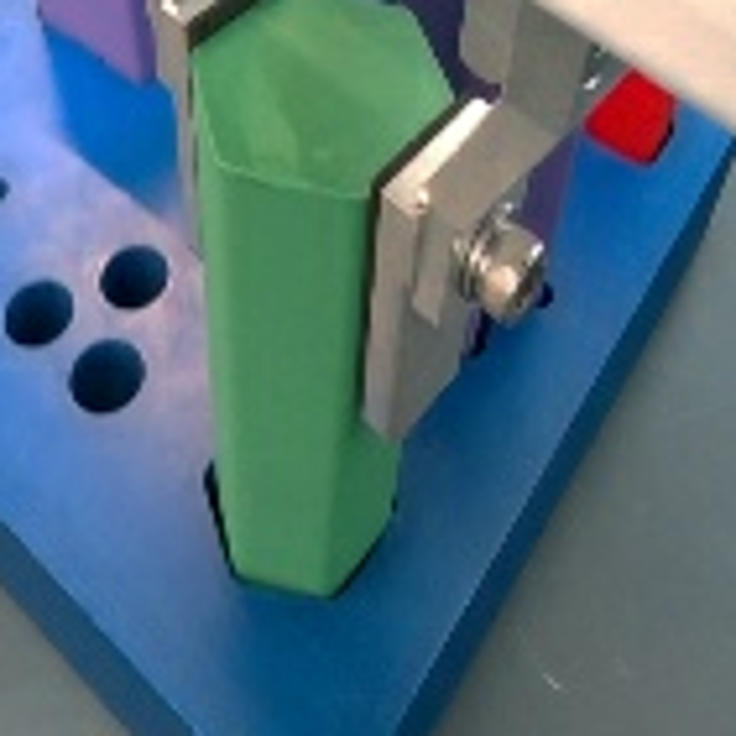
Camera-to-point at column 143, row 602 range? Reply in plain English.
=> It's roughly 172 mm from the lens.
Not the pixel distance, the real one: how far is the point at column 634, row 143 from the point at column 237, row 728? Reply in plain English.
=> About 173 mm, straight-line.
Between the point at column 180, row 430 and the point at column 665, row 49, what's closest to the camera? Reply in plain English.
=> I'd say the point at column 665, row 49.
Depth check: is the point at column 634, row 143 in front of the point at column 237, row 728 from the camera's point of view? Answer yes or no.
=> No
Calculate the distance from the point at column 665, row 49 to the point at column 143, row 602. Reply in plain English.
=> About 136 mm apart.
